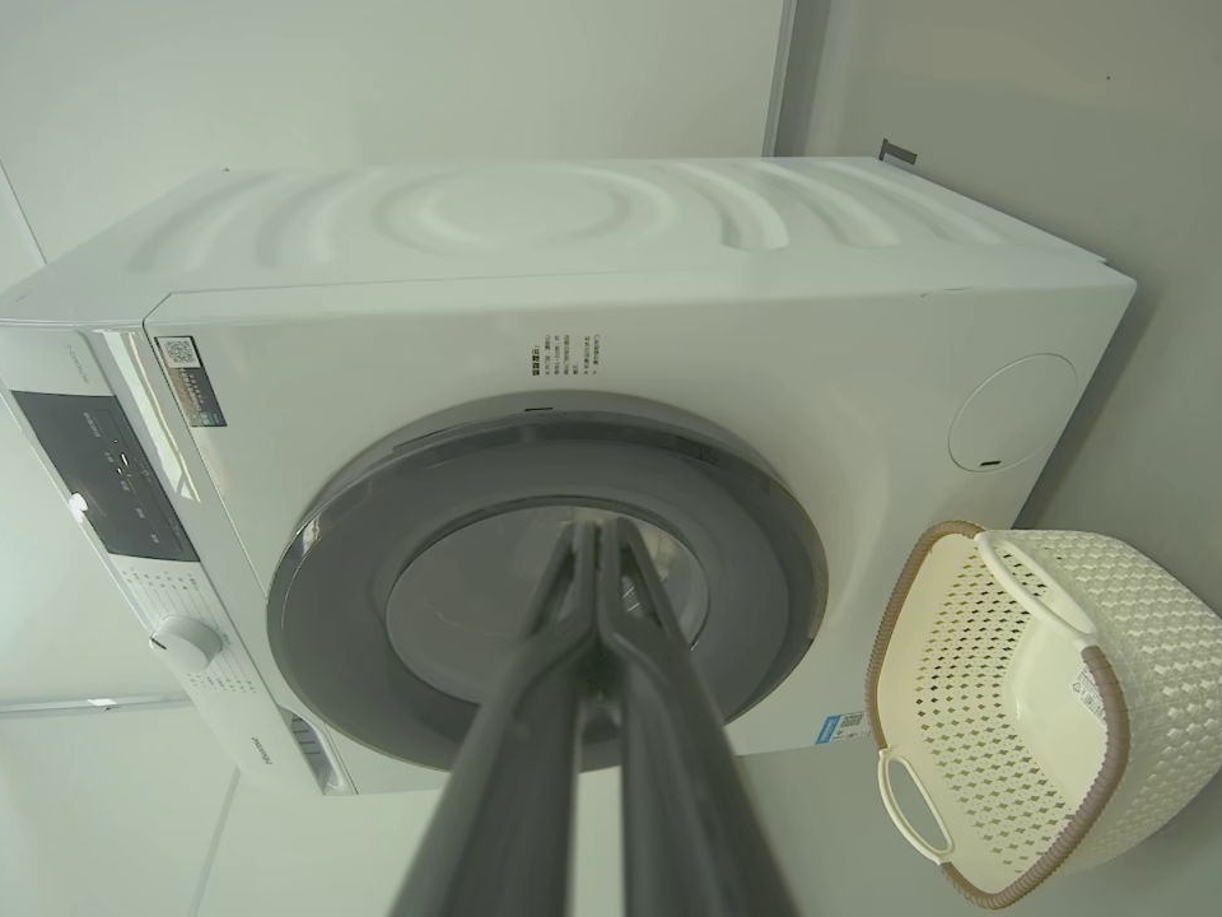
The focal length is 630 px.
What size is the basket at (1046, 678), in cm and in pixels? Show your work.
True size ≈ 30.5 cm
Edge pixels: (901, 833), (1155, 564)
Size in pixels = sqrt((1155 - 901)^2 + (833 - 564)^2) = 370 px
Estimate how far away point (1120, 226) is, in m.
0.473
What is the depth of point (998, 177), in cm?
60.1
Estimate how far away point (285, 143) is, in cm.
85.5
